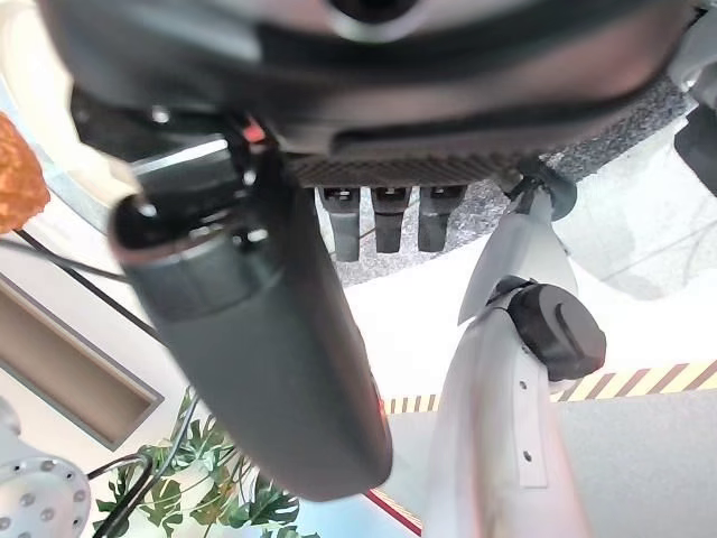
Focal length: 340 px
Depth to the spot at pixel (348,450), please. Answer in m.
0.083 metres.
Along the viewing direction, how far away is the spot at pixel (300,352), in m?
0.067 metres.
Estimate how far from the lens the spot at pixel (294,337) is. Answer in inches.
2.6 inches.
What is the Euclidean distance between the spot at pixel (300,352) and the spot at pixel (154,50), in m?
0.053 metres.
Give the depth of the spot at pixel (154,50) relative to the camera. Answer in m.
0.046 metres.
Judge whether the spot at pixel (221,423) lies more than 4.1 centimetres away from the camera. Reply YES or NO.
YES.
